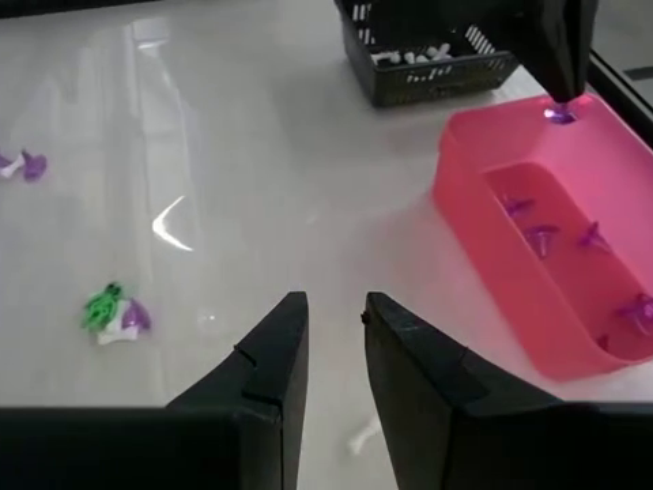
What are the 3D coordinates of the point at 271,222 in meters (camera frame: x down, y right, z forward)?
(-0.017, -0.041, 0.326)

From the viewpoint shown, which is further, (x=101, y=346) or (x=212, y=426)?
(x=101, y=346)

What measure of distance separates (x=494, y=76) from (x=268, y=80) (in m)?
0.206

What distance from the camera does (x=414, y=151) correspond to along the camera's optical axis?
1.238ft

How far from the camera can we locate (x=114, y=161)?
1.135 ft

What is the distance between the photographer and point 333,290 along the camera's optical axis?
300mm

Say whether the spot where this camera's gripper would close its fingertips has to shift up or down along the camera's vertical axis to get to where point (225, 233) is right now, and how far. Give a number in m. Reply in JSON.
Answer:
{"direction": "up", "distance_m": 0.026}

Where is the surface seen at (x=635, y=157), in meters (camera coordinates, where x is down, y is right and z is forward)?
(-0.060, 0.210, 0.308)

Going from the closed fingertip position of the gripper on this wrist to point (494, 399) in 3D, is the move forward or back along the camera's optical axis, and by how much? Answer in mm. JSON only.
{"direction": "back", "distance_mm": 49}

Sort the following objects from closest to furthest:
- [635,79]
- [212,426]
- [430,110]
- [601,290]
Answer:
[212,426], [601,290], [430,110], [635,79]

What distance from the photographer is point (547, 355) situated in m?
0.265

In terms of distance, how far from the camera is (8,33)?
16.78 inches

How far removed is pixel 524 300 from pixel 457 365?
0.221m

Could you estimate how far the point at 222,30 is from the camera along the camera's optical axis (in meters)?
0.451

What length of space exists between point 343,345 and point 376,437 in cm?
5.7

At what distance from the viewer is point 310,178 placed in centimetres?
35.1

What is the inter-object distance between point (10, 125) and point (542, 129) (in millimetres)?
437

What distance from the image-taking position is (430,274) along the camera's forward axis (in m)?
0.314

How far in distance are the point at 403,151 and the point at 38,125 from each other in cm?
31.1

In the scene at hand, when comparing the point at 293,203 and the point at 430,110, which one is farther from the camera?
the point at 430,110

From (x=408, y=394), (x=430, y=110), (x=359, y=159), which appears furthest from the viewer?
(x=430, y=110)

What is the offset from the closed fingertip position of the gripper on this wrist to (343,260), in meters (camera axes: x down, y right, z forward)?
(-0.007, 0.007, 0.204)

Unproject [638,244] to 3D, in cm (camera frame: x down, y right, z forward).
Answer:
(-0.1, 21.7, 31.6)

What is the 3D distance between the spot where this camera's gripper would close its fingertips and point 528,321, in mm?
203

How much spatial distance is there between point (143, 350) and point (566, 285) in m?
0.287

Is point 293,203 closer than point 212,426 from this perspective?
No

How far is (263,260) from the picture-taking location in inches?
12.12
